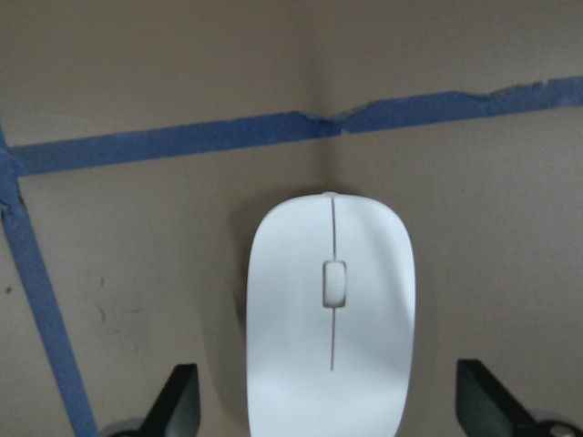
<question>Between the mouse at [331, 320] and the surface at [262, 60], how far is it?
(A) 0.089 m (B) 0.057 m</question>
<answer>(A)</answer>
<question>How far from the camera would you say the mouse at [331, 320] is?
(A) 0.145 m (B) 0.101 m (C) 0.071 m (D) 0.049 m</question>
<answer>(A)</answer>
<question>Give me the range from the camera to the surface at [359, 266].
(A) 0.142 m (B) 0.069 m</question>
<answer>(A)</answer>
<question>What's the camera's distance to the surface at [68, 315]?
(A) 0.160 m (B) 0.715 m (C) 0.264 m (D) 0.434 m</question>
<answer>(A)</answer>
<question>Please give distance of the surface at [359, 266] from the surface at [376, 68].
(A) 0.107 m (B) 0.066 m (C) 0.025 m (D) 0.041 m</question>
<answer>(B)</answer>
<question>Length of the straight line joining the surface at [519, 308] and the surface at [33, 268]?
(A) 0.378 m (B) 0.188 m</question>
<answer>(B)</answer>
<question>i need the depth for the surface at [262, 60]
(A) 0.138 m (B) 0.073 m</question>
<answer>(A)</answer>
